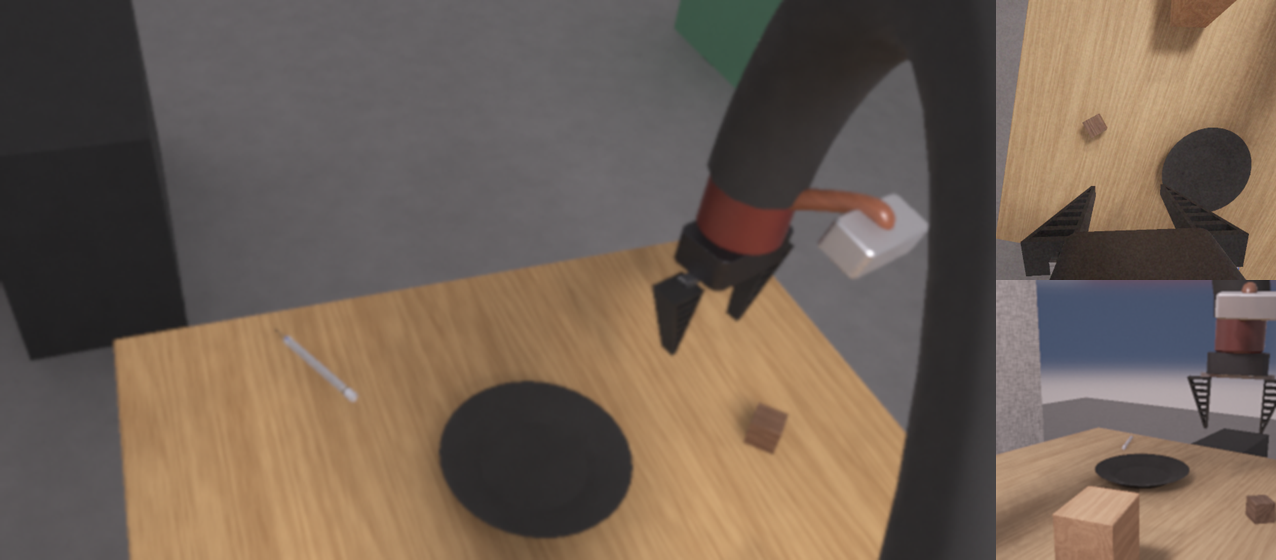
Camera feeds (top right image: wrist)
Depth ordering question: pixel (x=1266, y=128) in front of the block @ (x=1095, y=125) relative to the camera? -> No.
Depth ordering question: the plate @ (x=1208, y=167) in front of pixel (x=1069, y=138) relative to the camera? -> No.
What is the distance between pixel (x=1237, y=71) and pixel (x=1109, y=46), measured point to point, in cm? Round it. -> Somewhere around 19 cm.
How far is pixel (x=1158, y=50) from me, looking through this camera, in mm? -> Close to 207 mm.
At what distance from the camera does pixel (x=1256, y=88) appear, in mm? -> About 241 mm.
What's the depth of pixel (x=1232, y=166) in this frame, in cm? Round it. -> 25 cm or so.
